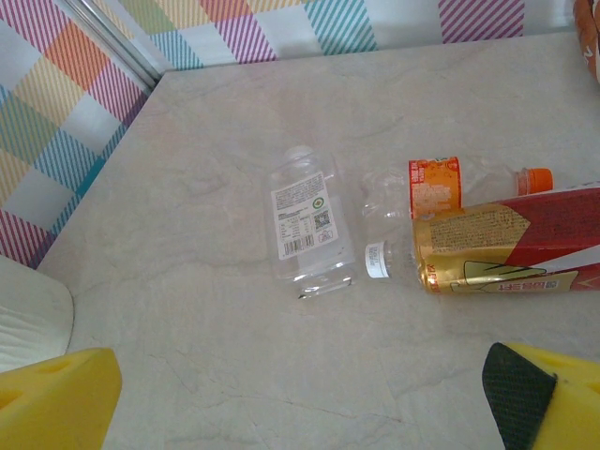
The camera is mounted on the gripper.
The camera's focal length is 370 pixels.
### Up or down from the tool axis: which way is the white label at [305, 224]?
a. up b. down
b

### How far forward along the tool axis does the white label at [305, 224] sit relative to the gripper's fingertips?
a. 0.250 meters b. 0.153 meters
a

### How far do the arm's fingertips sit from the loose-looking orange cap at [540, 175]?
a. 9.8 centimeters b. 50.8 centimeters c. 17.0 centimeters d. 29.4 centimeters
d

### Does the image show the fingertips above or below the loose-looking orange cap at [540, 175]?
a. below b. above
a

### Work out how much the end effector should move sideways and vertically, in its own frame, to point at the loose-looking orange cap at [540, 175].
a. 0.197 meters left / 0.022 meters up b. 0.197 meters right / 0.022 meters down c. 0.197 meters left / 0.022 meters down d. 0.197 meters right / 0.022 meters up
b

